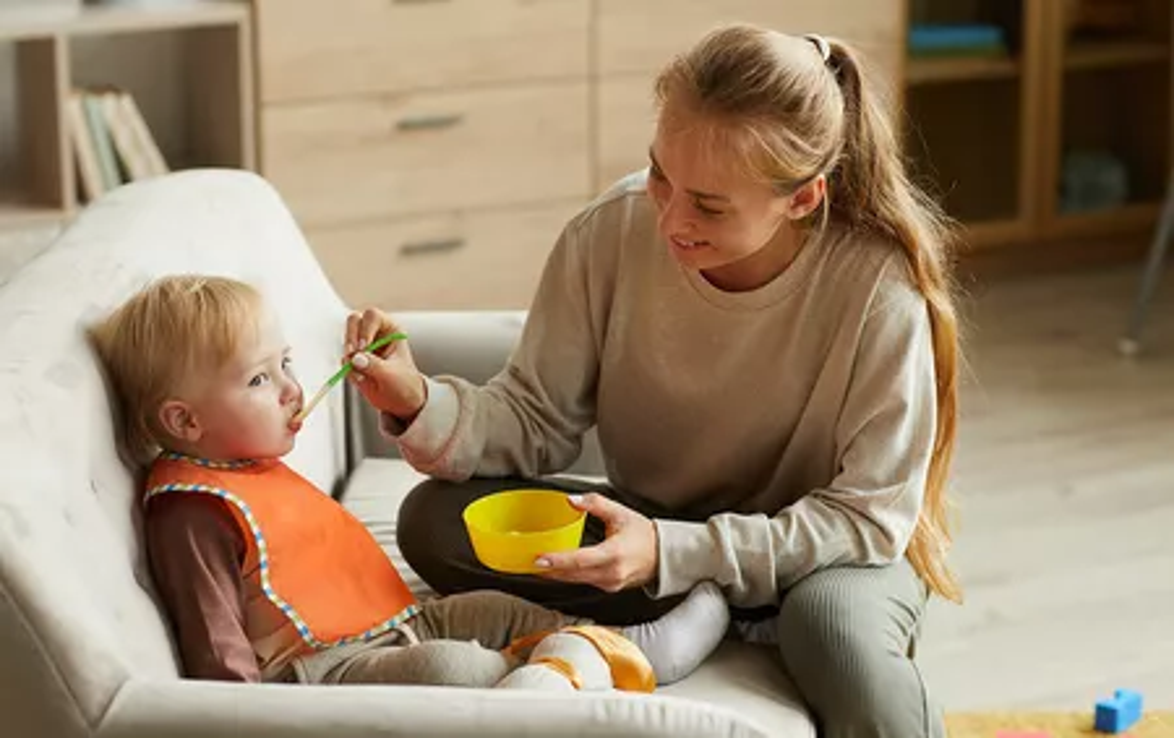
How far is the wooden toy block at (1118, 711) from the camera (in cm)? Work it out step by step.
Endpoints: (1093, 711), (1143, 711)
Physical size ≈ 6.4 cm
Apparent size = 1143 − 1093 = 50 px
Focal length ≈ 2190 px
Depth = focal length × physical size / apparent size = 2190 × 6.4 / 50 = 280.3 cm
